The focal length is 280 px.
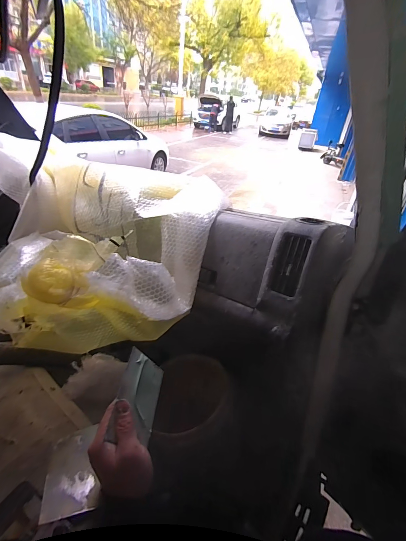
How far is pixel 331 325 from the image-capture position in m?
0.650

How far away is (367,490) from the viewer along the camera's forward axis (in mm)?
672

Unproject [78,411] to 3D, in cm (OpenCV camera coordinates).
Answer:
(-24.5, 27.7, 54.5)

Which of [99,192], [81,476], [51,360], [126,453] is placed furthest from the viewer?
[99,192]

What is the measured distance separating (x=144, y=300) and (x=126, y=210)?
0.274 m

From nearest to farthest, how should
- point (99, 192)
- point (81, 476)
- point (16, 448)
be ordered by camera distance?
point (81, 476)
point (16, 448)
point (99, 192)

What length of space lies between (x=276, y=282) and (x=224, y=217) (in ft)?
0.670

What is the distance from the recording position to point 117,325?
687mm

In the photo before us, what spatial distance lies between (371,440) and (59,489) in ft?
2.129

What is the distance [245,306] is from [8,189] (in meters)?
0.806

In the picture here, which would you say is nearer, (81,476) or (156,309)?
(81,476)

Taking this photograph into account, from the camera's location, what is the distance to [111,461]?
35.6cm

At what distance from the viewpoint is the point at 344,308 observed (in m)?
0.627

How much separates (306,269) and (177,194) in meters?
0.401

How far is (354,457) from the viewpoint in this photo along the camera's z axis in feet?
2.346

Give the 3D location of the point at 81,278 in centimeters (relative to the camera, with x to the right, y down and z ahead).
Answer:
(-22.8, 1.5, 52.0)

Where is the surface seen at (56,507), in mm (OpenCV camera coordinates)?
(-202, 327, 382)

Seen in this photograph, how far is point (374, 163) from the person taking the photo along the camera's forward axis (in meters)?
0.431

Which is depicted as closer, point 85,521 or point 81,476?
point 85,521

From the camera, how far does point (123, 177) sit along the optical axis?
32.50 inches

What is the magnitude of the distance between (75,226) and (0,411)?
1.625 feet

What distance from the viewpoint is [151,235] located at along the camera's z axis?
28.08 inches
